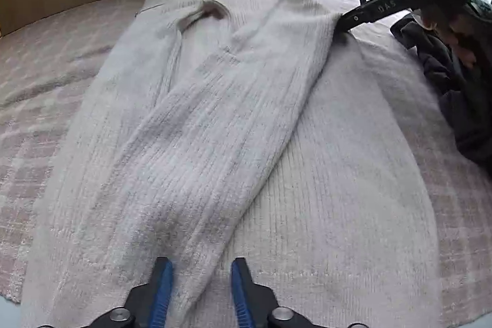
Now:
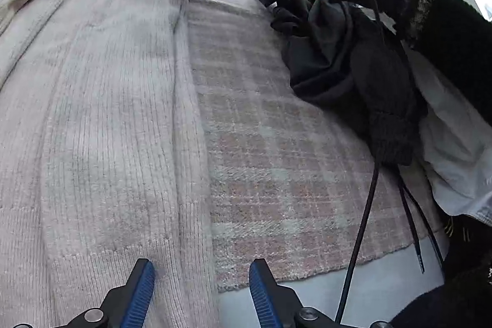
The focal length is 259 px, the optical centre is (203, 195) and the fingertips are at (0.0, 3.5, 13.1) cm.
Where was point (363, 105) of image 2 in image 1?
out of view
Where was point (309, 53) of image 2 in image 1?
[465, 110]
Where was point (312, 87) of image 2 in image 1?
[472, 145]
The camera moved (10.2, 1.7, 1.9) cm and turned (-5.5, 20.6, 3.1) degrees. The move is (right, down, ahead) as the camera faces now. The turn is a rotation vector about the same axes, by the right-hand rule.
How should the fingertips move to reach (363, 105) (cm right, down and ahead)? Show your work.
Match in image 1: out of view, so can't triangulate
Depth by eye ~ 20.3 cm
Right of the camera ~ 15.3 cm
Down from the camera ~ -8.7 cm
Offset = (right, down, depth) - fingertips = (15.3, -8.7, 20.3) - (0.0, 3.5, 13.1) = (15.3, -12.2, 7.2) cm
Between the fingers? no
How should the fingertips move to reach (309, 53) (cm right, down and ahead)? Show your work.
Match in image 1: (465, 110)
Lens distortion: too large to triangulate
Depth by eye ~ 21.2 cm
Right of the camera ~ 10.5 cm
Down from the camera ~ -14.0 cm
Offset = (right, down, depth) - fingertips = (10.5, -14.0, 21.2) - (0.0, 3.5, 13.1) = (10.5, -17.5, 8.1) cm
Between the fingers? no
